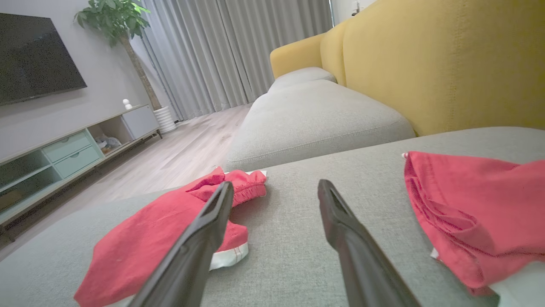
- the spot at pixel (x=219, y=33) or the spot at pixel (x=96, y=13) in front: The spot at pixel (x=96, y=13).
- depth of the spot at pixel (x=155, y=257): 0.20 m.
- the spot at pixel (x=185, y=85) depth estimate: 3.53 m.
